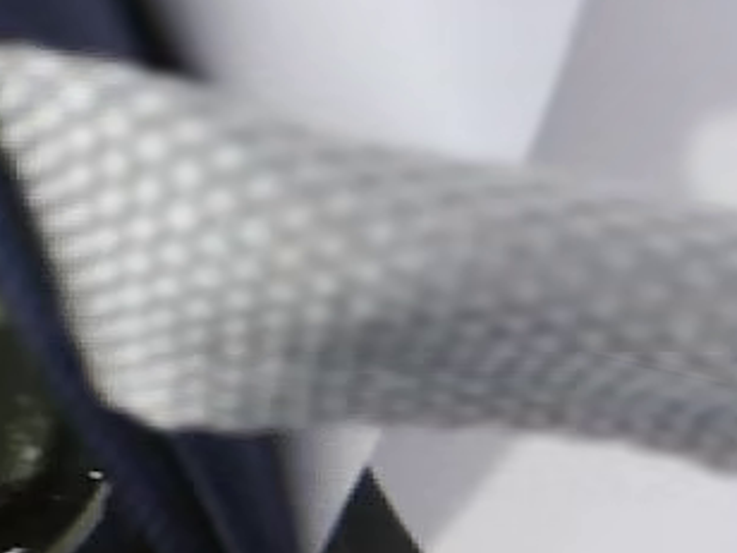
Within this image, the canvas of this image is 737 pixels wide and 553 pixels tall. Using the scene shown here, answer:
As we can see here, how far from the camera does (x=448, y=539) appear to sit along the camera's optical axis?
0.19m

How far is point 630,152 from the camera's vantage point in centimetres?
17.2

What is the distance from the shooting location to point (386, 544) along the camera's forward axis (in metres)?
0.10

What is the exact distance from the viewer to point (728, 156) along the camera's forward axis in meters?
0.17

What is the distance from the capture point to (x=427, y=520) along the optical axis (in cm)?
19.3

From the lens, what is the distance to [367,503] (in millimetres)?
102

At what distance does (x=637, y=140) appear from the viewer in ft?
0.56

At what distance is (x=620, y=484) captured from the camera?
184 millimetres

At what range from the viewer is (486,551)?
191 mm

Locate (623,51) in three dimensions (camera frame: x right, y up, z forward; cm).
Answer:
(3.6, 3.2, 17.0)
